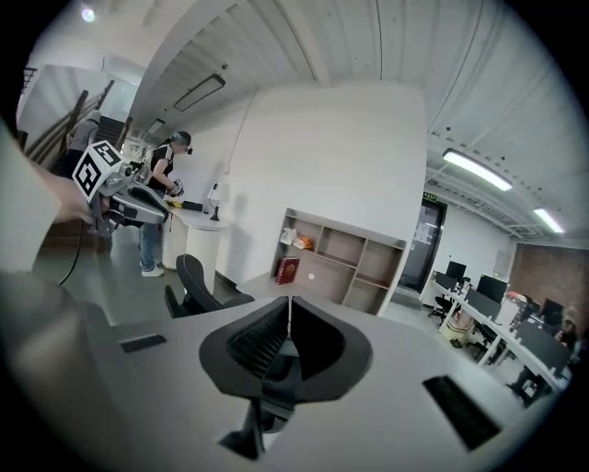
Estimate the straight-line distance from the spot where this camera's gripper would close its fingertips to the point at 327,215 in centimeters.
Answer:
102.3

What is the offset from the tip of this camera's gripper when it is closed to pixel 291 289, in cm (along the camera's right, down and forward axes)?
(0.4, 41.0, 95.6)

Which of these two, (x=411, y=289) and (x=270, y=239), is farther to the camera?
(x=411, y=289)

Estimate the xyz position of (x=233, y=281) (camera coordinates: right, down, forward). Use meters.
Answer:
(-0.669, 0.583, 1.483)

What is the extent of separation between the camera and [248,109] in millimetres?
1428

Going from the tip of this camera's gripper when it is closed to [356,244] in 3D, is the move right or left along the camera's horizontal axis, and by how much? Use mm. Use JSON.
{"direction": "right", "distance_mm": 497}

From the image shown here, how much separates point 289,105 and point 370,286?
6.204 feet

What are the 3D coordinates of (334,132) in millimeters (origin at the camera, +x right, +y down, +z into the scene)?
(372, -853, 1034)

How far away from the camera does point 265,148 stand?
131.0cm

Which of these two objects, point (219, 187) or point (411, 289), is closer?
point (219, 187)

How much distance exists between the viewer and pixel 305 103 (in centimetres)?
113.6

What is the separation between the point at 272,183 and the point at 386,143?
40.76 inches

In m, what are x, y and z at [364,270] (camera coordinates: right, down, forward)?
(0.547, 0.296, 0.951)

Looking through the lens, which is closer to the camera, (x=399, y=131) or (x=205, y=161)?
(x=399, y=131)

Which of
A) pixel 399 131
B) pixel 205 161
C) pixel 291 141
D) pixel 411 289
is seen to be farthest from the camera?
pixel 411 289

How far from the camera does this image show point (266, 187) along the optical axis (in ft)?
4.261

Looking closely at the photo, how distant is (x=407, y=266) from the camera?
9.562ft

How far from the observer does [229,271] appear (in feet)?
4.928

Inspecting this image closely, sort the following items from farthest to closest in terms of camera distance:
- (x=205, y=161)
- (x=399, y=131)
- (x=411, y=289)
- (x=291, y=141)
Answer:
(x=411, y=289) > (x=205, y=161) > (x=291, y=141) > (x=399, y=131)

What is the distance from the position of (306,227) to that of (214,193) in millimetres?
862

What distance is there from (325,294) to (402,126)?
1.548 metres

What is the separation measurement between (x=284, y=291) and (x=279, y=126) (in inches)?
61.39

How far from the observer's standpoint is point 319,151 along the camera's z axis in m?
1.091

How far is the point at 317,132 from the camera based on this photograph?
3.596 feet

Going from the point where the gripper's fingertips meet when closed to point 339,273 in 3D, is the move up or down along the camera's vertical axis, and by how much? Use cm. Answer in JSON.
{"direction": "down", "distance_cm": 28.3}

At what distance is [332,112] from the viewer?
1031 millimetres

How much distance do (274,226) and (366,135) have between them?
1.118 m
